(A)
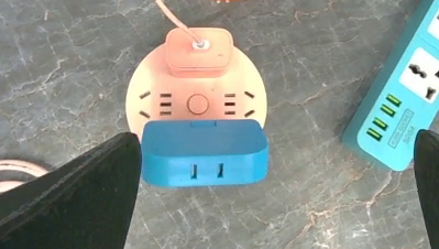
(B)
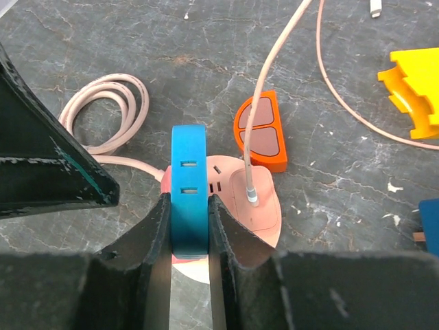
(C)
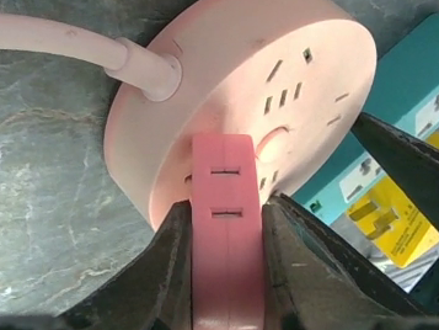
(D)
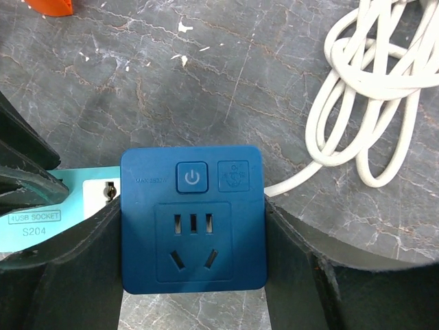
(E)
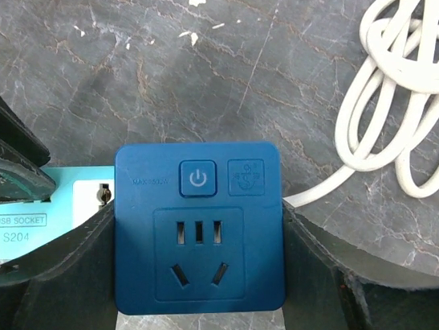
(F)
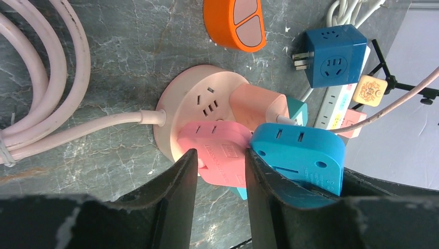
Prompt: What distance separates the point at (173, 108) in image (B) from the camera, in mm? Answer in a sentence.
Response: From where the picture was taken, the point at (173, 108) in image (B) is about 299 millimetres away.

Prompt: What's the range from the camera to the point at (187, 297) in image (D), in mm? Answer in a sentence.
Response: The range from the camera to the point at (187, 297) in image (D) is 205 millimetres.

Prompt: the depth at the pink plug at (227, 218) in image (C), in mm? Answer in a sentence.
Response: The pink plug at (227, 218) in image (C) appears at a camera distance of 127 millimetres.

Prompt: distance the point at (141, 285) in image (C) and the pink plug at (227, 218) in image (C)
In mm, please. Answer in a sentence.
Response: Measured in 3D, the distance from the point at (141, 285) in image (C) to the pink plug at (227, 218) in image (C) is 41 millimetres.

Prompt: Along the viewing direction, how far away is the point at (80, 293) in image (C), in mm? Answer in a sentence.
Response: In camera coordinates, the point at (80, 293) in image (C) has a depth of 237 millimetres.

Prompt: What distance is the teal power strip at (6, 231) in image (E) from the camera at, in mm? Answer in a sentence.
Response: The z-distance from the camera to the teal power strip at (6, 231) in image (E) is 179 millimetres.

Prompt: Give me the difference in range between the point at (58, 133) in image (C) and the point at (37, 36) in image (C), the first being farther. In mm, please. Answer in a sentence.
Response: The front-to-back separation from the point at (37, 36) in image (C) back to the point at (58, 133) in image (C) is 49 millimetres.

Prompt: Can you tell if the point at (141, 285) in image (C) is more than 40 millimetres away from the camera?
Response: Yes.

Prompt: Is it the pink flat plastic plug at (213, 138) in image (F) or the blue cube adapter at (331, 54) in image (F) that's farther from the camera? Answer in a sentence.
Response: From the camera's viewpoint, the farther of the pink flat plastic plug at (213, 138) in image (F) and the blue cube adapter at (331, 54) in image (F) is the blue cube adapter.

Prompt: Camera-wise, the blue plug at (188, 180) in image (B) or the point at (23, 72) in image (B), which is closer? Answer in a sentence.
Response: Of the point at (23, 72) in image (B) and the blue plug at (188, 180) in image (B), the one nearer the lens is the blue plug at (188, 180) in image (B).

